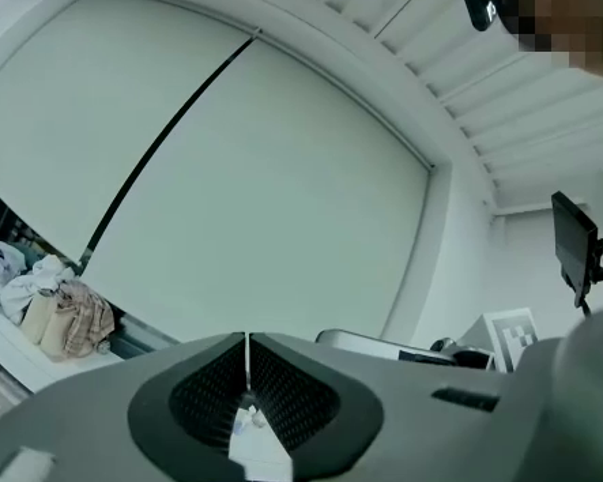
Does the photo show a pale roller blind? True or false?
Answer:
true
